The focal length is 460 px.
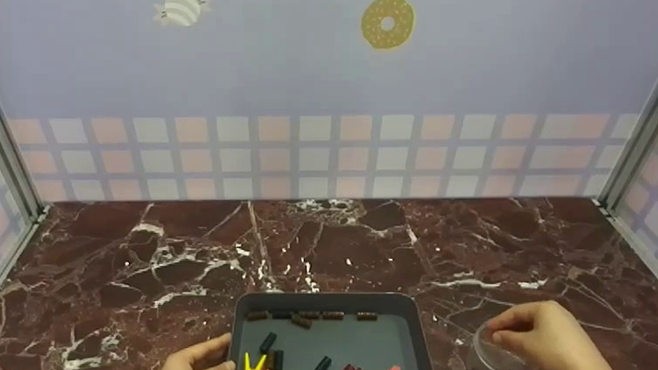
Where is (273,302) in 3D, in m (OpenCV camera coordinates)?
(-0.088, 0.187, 0.718)

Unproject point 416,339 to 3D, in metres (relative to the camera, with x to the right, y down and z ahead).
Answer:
(0.125, 0.223, 0.665)

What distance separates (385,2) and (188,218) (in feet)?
1.733

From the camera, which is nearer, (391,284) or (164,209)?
(391,284)

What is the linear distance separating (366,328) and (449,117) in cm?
43.5

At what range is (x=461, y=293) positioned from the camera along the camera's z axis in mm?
771

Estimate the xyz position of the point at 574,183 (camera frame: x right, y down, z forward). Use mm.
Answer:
(510, -1, 1011)

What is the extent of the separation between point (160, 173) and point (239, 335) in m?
0.404

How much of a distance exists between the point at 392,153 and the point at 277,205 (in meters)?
0.252

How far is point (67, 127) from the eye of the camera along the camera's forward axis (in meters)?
0.835

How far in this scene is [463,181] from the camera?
38.82 inches

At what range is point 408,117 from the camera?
2.894 feet

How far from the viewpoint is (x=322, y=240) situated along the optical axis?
85.0cm

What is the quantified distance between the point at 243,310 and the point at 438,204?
1.535 ft

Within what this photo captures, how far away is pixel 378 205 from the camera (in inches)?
37.12

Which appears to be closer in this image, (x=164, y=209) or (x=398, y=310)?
(x=398, y=310)

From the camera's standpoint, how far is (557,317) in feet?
1.766

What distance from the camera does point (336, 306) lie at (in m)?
0.719

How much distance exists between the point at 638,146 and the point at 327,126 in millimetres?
597

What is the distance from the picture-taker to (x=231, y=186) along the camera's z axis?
94.4cm

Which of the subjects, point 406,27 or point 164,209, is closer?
point 406,27
